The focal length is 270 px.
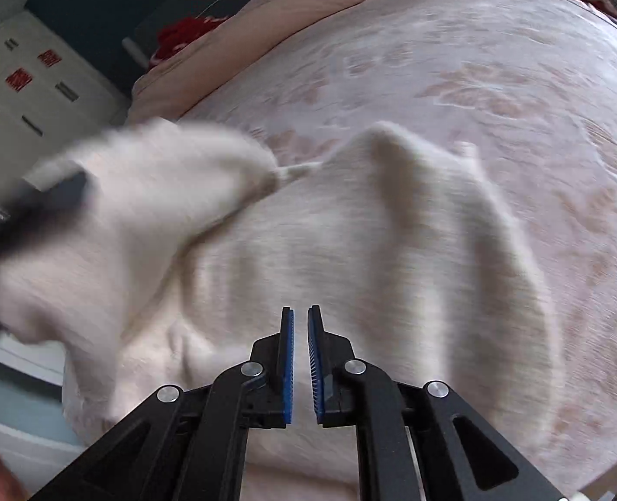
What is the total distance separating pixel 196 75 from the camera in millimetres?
704

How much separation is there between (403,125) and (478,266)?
163 mm

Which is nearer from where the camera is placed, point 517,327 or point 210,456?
point 210,456

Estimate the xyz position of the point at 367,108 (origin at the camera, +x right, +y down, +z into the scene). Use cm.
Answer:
(6.9, -16.3, 27.3)

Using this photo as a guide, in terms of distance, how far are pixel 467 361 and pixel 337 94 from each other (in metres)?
0.342

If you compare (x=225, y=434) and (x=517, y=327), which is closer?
(x=225, y=434)

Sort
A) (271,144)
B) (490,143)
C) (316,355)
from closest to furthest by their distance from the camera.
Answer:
(316,355) → (490,143) → (271,144)

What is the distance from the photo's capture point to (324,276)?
18.6 centimetres

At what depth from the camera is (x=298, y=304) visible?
0.186 m

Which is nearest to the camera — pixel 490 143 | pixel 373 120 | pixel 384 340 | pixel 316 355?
pixel 316 355

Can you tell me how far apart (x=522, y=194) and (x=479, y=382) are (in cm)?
12.9

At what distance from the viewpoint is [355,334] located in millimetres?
156

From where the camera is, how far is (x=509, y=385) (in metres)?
0.099

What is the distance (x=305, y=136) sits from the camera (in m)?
0.303

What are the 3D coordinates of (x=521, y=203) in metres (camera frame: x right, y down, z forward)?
(0.147, -0.032, 0.140)

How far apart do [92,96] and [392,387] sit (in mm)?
2315

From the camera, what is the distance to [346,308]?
16.8cm

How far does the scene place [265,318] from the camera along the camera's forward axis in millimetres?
192

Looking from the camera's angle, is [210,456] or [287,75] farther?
[287,75]

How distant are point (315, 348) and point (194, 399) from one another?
0.151 feet

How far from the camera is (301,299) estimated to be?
0.612 ft

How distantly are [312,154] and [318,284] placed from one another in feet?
0.514

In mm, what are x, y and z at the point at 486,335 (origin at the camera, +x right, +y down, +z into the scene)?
(99, 47, 119)
